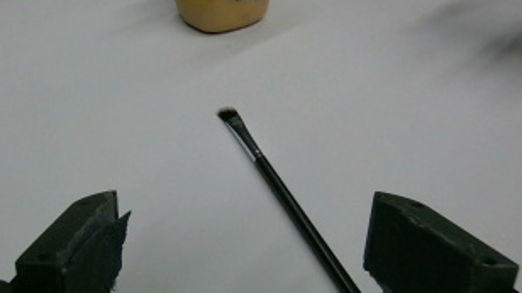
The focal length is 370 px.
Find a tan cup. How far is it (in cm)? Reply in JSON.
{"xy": [221, 7], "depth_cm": 30.2}
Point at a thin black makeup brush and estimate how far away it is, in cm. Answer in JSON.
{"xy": [292, 210], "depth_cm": 20.3}
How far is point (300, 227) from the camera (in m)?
0.197
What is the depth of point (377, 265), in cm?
9.5
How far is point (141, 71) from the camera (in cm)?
28.5
